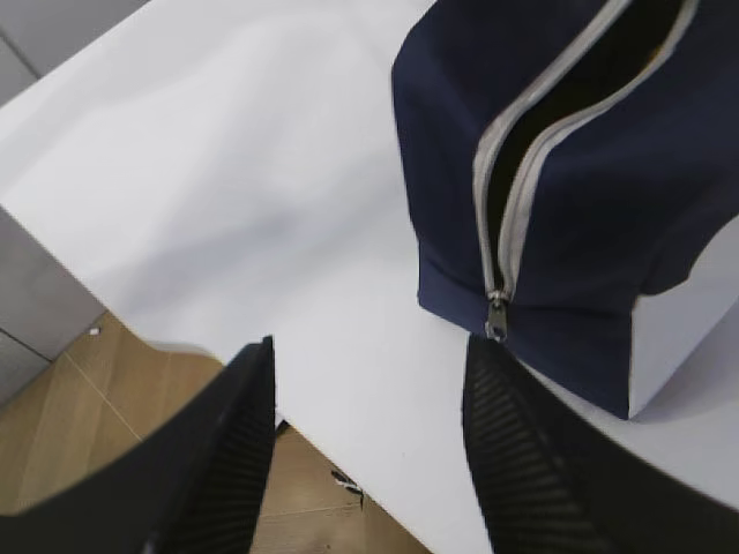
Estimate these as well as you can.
Determine the lateral and vertical displacement of the end effector required to align it with the bag at pixel x=568, y=127 in the end effector's frame. Answer in centimeters. A rough figure will do. Answer: right by 7 centimetres / up by 3 centimetres
Approach-axis distance from fingertips to the bag at pixel x=568, y=127, please. Answer in centimeters. A rough figure will do. Answer: 9 centimetres
